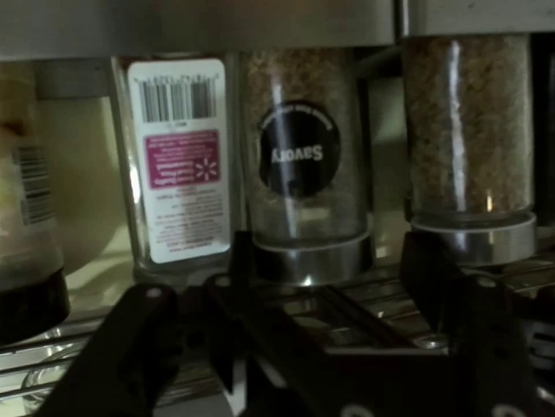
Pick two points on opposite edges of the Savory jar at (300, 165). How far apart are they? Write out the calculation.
Real span ≈ 4.1 cm
Edge pixels: (244, 171), (364, 160)
Span in the image = sqrt((364 - 244)^2 + (171 - 160)^2) = 121 px
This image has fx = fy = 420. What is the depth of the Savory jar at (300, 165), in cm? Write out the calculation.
Depth = focal length * real span / span in the image = 420 * 4.1 / 121 = 14.2 cm
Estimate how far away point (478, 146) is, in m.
0.145
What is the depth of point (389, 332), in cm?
15.8
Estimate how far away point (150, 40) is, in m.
0.110
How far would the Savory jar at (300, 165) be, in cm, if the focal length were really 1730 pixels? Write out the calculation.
Depth = focal length * real span / span in the image = 1730 * 4.1 / 121 = 58.6 cm
